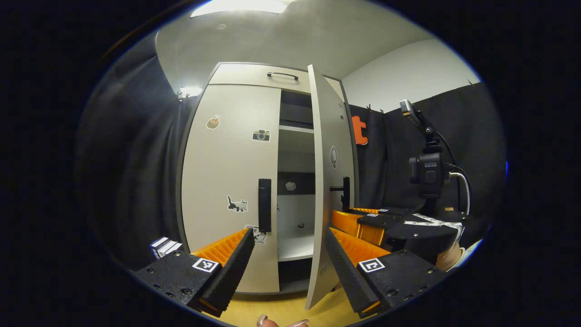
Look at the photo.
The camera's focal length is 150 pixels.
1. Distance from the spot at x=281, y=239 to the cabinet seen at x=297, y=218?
Around 15.8 cm
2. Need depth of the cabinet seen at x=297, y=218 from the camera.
Around 67.9 cm
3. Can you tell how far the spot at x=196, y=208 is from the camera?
Around 28.9 cm
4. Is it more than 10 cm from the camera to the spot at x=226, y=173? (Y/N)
Y
